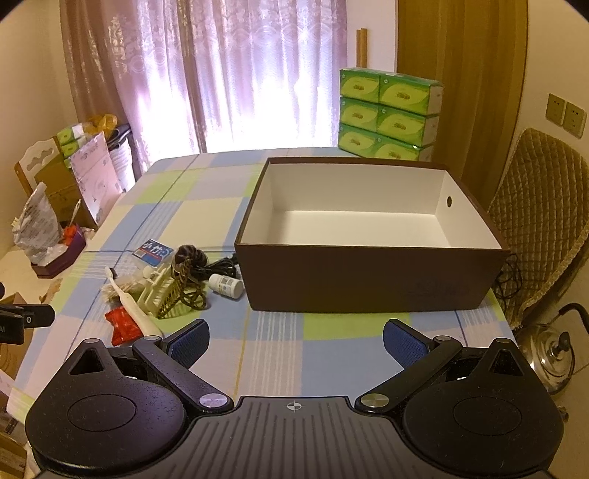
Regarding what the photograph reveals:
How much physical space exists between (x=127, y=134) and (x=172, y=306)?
155.7 cm

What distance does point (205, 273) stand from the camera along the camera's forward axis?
40.3 centimetres

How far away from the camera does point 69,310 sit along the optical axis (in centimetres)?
37.0

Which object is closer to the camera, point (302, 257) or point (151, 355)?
point (151, 355)

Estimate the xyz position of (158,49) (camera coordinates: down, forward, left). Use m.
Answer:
(-1.178, 1.104, 0.775)

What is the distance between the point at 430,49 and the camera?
1.803ft

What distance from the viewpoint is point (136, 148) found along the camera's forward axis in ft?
4.945

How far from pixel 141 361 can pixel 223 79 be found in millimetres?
1662

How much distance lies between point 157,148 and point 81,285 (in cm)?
145.3

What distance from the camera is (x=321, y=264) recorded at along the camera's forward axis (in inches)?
11.85

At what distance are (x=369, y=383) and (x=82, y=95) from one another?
2213 millimetres

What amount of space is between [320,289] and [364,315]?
81 mm

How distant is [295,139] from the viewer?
63.14 inches

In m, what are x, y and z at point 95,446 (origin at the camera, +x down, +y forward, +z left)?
(0.037, 0.033, 0.038)

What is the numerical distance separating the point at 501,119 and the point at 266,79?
1232 millimetres

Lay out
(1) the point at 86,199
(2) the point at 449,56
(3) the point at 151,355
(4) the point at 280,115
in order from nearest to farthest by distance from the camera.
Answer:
(3) the point at 151,355 → (2) the point at 449,56 → (1) the point at 86,199 → (4) the point at 280,115

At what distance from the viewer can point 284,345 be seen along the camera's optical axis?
333 millimetres

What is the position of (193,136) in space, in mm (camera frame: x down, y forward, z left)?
(-736, 1505, 615)

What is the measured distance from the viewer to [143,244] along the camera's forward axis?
1.487 ft

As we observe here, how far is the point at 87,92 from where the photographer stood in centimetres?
124.4

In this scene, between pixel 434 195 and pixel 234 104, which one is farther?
pixel 234 104

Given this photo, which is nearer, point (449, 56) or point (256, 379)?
point (256, 379)

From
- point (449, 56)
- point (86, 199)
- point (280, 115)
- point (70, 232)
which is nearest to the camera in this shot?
point (449, 56)
